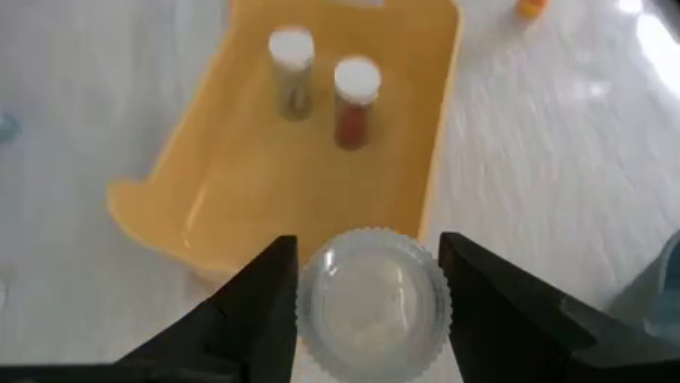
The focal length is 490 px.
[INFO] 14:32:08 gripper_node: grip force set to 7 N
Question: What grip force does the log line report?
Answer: 7 N

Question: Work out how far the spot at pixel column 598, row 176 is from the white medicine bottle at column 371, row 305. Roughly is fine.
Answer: around 286 mm

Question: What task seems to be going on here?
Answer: Picking up or placing a container

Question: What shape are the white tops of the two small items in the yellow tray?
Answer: Round

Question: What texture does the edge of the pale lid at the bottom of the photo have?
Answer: Small ridges

